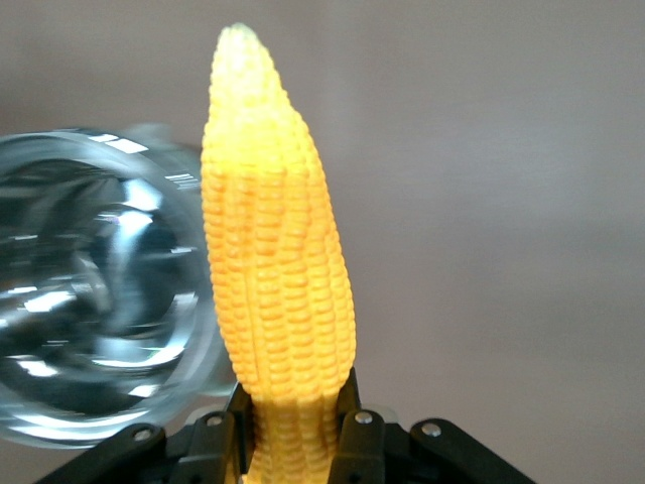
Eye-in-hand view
what is distance of the spot at pixel (351, 319) to the camera
Round it. Don't use digits.
Answer: Fourteen centimetres.
Is the spot at pixel (294, 119) nearer to the camera than the spot at pixel (430, 49), or the other way round?
Answer: The spot at pixel (294, 119).
Need depth of the spot at pixel (49, 75) from the camera. Round it. Don't use digits.
Answer: Thirty-nine centimetres.
What distance is the spot at pixel (623, 259) from the camera at? Round it. Don't use digits.
Answer: Forty-one centimetres.
What is the true 3D distance from the spot at pixel (623, 259) to the spot at pixel (135, 259)? Round it. Don't use digits.
Answer: Forty-nine centimetres.
